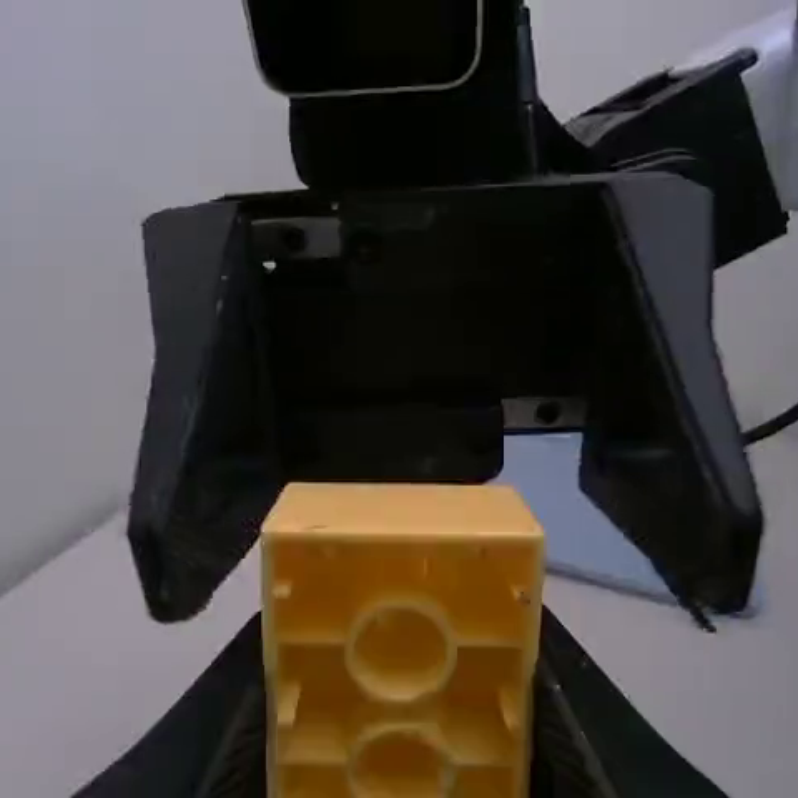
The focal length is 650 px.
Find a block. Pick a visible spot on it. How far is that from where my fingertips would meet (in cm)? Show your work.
Where the fingertips would meet: pixel (401, 640), depth ≈ 9.5 cm
Block: pixel (403, 640), depth ≈ 7.6 cm
Ahead = object depth - fingertip depth = 7.6 - 9.5 = -1.9 cm
Right of the fingertips ≈ 0.0 cm
Down from the fingertips ≈ -0.7 cm
Distance = sqrt(ahead^2 + right^2 + down^2) = sqrt((-1.9)^2 + 0.0^2 + (-0.7)^2) = 2.0 cm
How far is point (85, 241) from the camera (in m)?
0.53
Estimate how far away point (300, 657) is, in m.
0.07
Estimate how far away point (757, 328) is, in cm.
87.0
